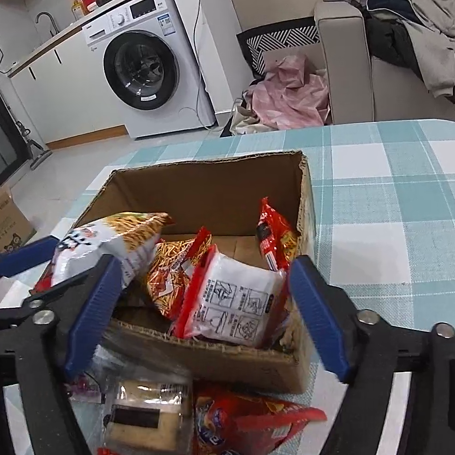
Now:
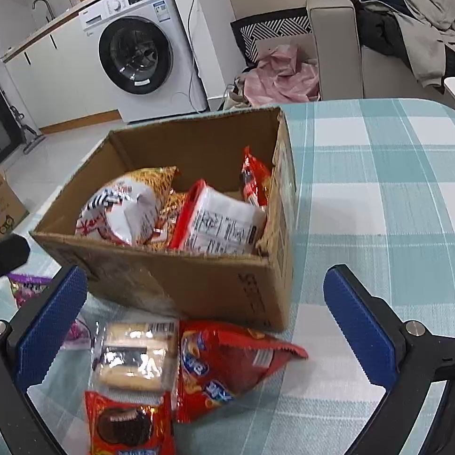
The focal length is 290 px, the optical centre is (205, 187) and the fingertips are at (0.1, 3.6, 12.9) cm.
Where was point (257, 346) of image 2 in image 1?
[274, 426]
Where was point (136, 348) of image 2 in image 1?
[148, 410]
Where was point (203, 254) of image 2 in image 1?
[218, 337]
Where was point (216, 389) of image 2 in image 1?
out of view
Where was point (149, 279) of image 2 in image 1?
[161, 354]
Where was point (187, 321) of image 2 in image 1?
[201, 383]
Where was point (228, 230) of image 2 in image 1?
[243, 301]
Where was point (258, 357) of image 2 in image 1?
[276, 432]
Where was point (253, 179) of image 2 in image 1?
[271, 234]
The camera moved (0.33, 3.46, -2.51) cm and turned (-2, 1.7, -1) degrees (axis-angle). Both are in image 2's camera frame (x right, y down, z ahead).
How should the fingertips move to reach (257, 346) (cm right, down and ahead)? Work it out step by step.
Match in image 1: (274, 426)
Lens distortion: too large to triangulate
Estimated depth ≈ 14.4 cm
Right of the camera ≈ 2.9 cm
Down from the camera ≈ 9.0 cm
Offset = (right, down, depth) - fingertips = (2.9, 9.0, 14.4) - (0.1, 3.6, 12.9) = (2.8, 5.4, 1.5) cm
Between the fingers? no
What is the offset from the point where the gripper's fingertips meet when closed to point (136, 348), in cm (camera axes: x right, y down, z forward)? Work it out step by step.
Match in image 1: (148, 410)
Lens distortion: too large to triangulate
Estimated depth ≈ 19.8 cm
Right of the camera ≈ -5.5 cm
Down from the camera ≈ 12.6 cm
Offset = (right, down, depth) - fingertips = (-5.5, 12.6, 19.8) - (0.1, 3.6, 12.9) = (-5.6, 9.0, 6.9) cm
Between the fingers? no
